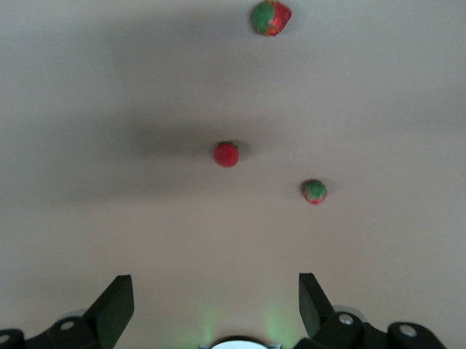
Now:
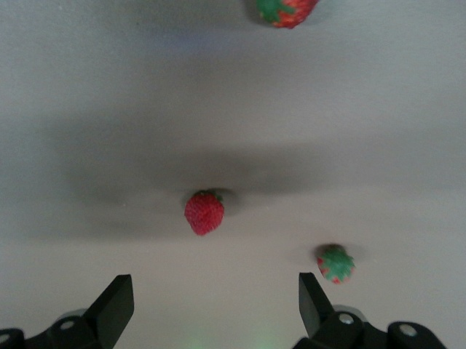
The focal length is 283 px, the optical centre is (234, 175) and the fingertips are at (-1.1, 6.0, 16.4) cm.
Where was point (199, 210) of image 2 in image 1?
[224, 151]
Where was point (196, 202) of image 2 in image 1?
[220, 147]
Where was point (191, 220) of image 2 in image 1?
[218, 158]
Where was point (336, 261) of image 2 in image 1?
[314, 187]
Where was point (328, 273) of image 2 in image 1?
[309, 195]
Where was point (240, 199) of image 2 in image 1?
[248, 147]
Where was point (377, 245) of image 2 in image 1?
[342, 178]
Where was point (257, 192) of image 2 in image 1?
[260, 142]
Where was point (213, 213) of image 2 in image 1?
[232, 153]
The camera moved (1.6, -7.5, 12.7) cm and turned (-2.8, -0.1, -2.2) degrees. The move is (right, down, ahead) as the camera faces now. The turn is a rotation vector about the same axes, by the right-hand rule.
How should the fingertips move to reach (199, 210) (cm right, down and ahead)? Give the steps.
Same point in image 1: (224, 151)
Lens distortion: small
With the camera's turn undone = (224, 151) rotated by (2.8, 0.1, 2.2) degrees = (226, 137)
Shift in y = 137 - 210 = -73 px
Pixels from centre = 137 - 175 = -38 px
Depth = (focal length · move down - pixels from centre · move ahead) / shift = (283 · (-7.5) - (-38) · 12.7) / (-73) = (-2122.5 - (-482.6)) / (-73) = -1639.9 / (-73) = 22.5 cm
Right of the camera = (x - centre x) · depth / focal length = (199 - 234) · 22.5 / 283 = -2.8 cm
Down from the camera = (y - centre y) · depth / focal length = (210 - 175) · 22.5 / 283 = 2.8 cm
Offset = (right, down, depth) - fingertips = (-2.8, 2.8, 22.5) - (-1.1, 6.0, 16.4) = (-1.7, -3.2, 6.1) cm
Between the fingers? no
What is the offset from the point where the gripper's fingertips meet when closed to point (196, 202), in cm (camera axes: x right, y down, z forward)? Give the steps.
Same point in image 1: (220, 147)
Lens distortion: small
With the camera's turn undone = (220, 147) rotated by (2.8, 0.1, 2.2) degrees = (222, 132)
Shift in y = 132 - 202 = -70 px
Pixels from centre = 132 - 175 = -43 px
Depth = (focal length · move down - pixels from centre · move ahead) / shift = (283 · (-7.5) - (-43) · 12.7) / (-70) = (-2122.5 - (-546.1)) / (-70) = -1576.4 / (-70) = 22.5 cm
Right of the camera = (x - centre x) · depth / focal length = (196 - 234) · 22.5 / 283 = -3.0 cm
Down from the camera = (y - centre y) · depth / focal length = (202 - 175) · 22.5 / 283 = 2.1 cm
Offset = (right, down, depth) - fingertips = (-3.0, 2.1, 22.5) - (-1.1, 6.0, 16.4) = (-1.9, -3.9, 6.1) cm
Between the fingers? no
